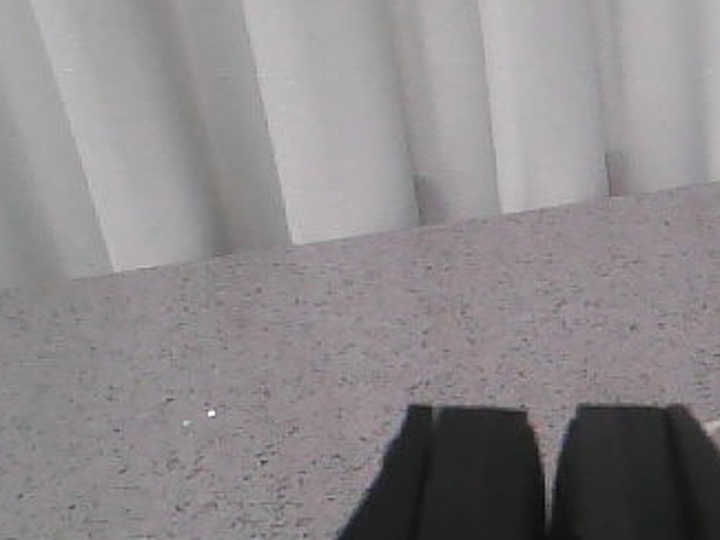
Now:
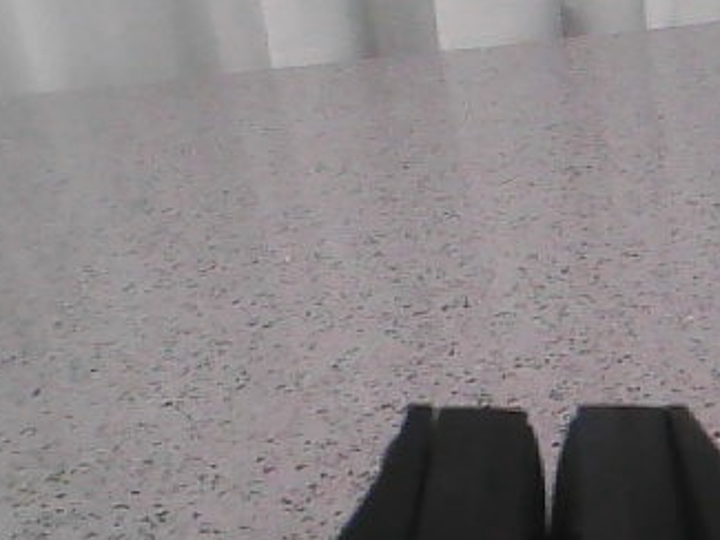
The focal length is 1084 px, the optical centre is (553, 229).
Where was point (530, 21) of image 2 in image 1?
[384, 206]
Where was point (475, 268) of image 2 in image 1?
out of view
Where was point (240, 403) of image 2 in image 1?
out of view
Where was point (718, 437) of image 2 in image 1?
out of view
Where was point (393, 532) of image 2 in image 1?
on the gripper
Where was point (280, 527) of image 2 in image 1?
out of view
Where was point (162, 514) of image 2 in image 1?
out of view
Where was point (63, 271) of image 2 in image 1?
out of view
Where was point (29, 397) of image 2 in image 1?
out of view
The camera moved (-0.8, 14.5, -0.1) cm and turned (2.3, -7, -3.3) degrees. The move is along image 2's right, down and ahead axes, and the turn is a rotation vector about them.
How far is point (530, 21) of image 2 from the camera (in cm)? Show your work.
Same point in image 1: (384, 206)
Lens distortion: small
Corrected for the turn = (384, 206) rotated by (-2.3, 7, 3.3) degrees = (518, 244)
Disparity in y = 244 − 21 = 223 px
Pixels from centre = 244 − 229 = 15 px
Depth = (focal length × move down − pixels from centre × move ahead) / disparity = (1084 × 14.5 − 15 × (-0.1)) / 223 = (15718 − (-1.5)) / 223 = 15719.5 / 223 = 70.5 cm
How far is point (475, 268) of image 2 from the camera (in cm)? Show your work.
Same point in image 1: out of view, so can't triangulate
Estimated depth ≈ 38.1 cm
